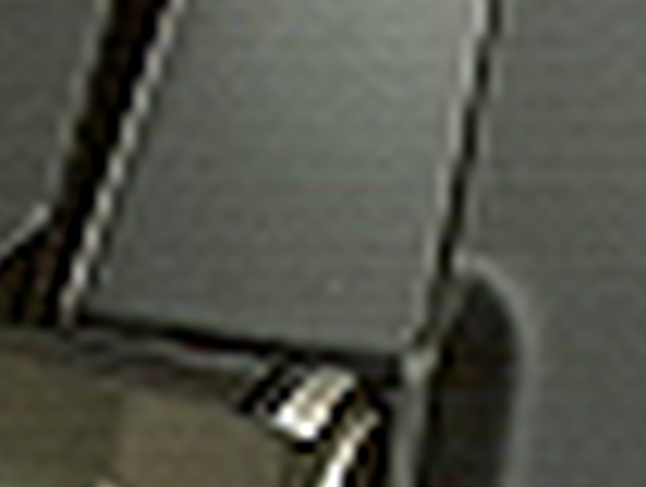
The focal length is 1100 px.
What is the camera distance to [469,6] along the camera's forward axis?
20.33 inches

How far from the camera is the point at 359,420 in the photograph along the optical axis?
14.53 inches

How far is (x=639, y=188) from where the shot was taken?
0.431m

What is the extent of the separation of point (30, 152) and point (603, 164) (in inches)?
10.71

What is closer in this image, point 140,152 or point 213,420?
point 213,420

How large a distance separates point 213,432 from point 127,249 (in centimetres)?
24.2

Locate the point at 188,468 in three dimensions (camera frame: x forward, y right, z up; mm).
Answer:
(301, -36, -61)

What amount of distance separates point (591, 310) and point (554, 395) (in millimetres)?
36

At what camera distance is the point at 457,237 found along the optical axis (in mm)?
445

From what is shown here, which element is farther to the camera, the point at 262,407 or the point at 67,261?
the point at 67,261

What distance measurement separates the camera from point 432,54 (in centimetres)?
51.4

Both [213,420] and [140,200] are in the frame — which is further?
[140,200]

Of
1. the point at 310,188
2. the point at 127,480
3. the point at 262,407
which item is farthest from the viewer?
the point at 310,188

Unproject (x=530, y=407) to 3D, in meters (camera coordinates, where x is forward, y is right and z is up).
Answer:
(0.417, 0.079, -0.062)

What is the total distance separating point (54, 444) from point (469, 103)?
29.5cm

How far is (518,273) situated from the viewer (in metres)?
0.433

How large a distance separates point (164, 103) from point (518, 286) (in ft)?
0.722

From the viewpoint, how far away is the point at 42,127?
538 millimetres

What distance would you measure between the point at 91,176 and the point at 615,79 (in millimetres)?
252

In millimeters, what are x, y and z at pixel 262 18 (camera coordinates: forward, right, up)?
(557, -31, 114)

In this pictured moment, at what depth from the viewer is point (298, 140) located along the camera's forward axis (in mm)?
525

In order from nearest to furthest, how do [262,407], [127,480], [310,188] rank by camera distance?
[127,480] < [262,407] < [310,188]

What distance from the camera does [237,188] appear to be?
1.732ft
